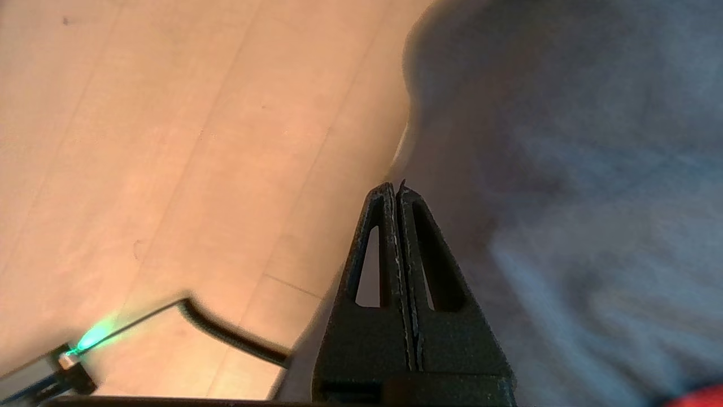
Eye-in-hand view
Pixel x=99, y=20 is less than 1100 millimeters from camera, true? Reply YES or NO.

YES

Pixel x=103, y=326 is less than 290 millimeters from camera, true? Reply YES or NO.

NO

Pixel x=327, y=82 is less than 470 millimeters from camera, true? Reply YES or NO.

NO

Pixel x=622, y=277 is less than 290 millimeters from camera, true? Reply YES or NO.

YES

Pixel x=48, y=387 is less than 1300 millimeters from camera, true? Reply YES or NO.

YES

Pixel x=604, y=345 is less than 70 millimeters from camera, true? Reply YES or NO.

NO

